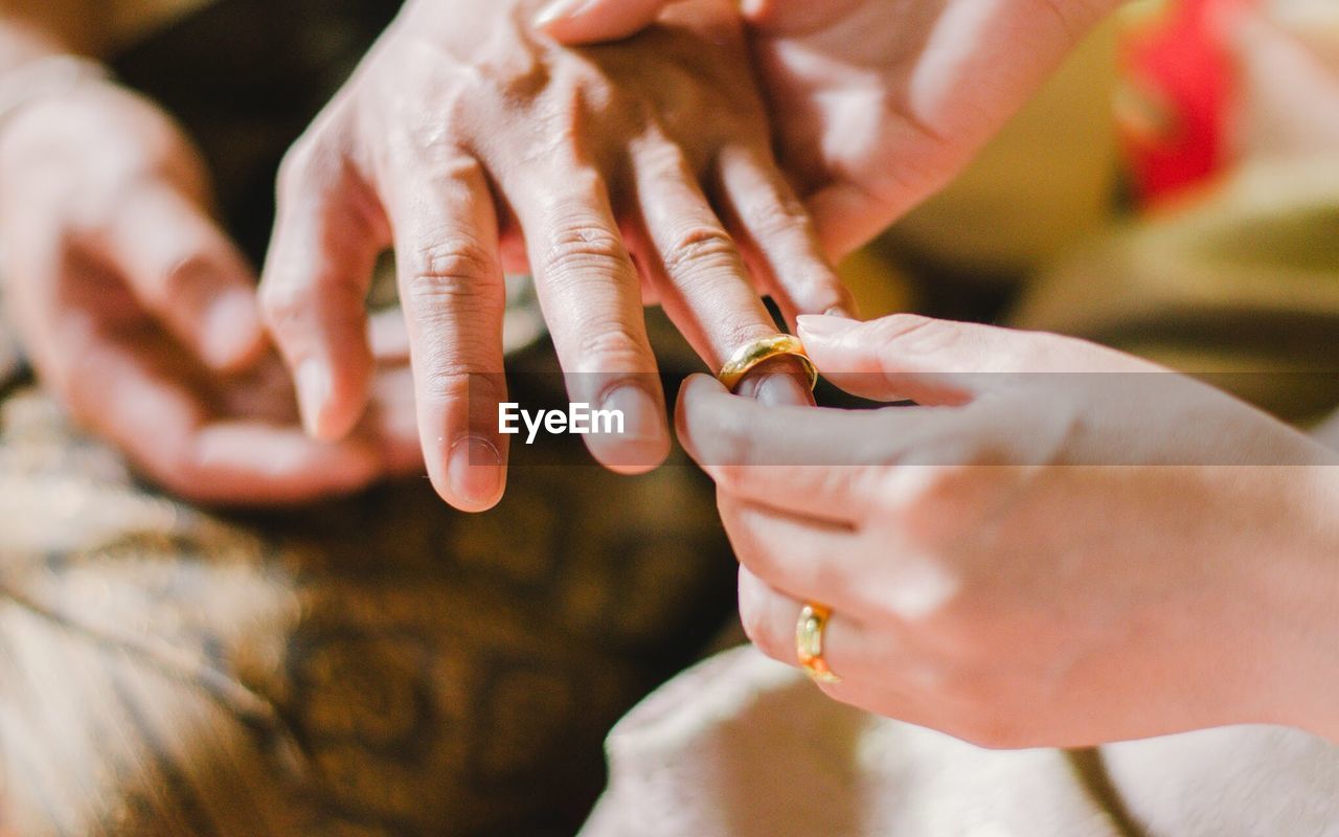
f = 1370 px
longest dimension the gold wedding ring located at (764,355)
Say it as you would aloud. Nineteen millimetres
Need depth of the gold wedding ring located at (764,355) from the camera. Say it as you would aloud. Three hundred six millimetres
